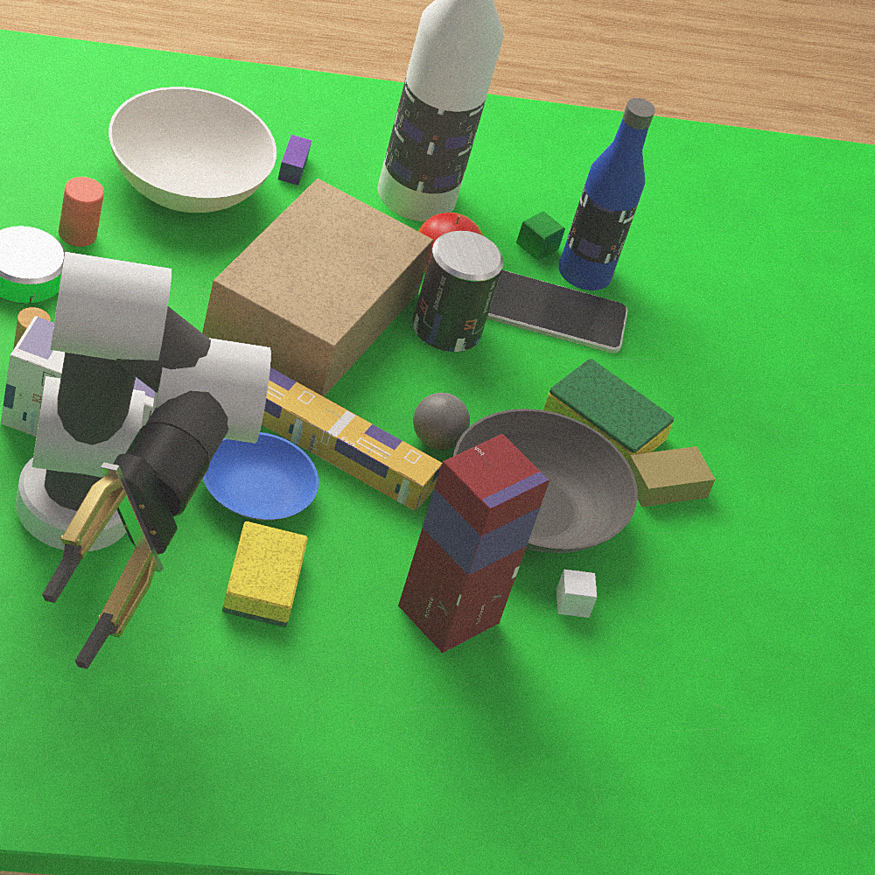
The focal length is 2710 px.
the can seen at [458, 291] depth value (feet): 9
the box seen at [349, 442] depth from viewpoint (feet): 9
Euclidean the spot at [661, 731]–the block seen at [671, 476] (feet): 1
